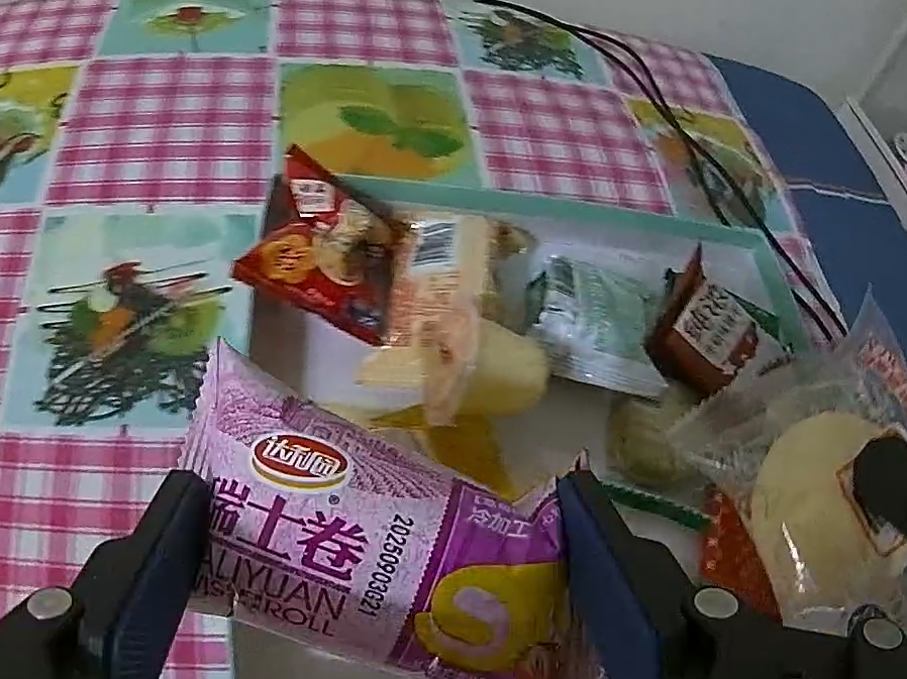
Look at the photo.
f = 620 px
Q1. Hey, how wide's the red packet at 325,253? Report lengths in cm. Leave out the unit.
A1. 6.2

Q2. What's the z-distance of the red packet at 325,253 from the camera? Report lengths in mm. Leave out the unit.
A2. 244

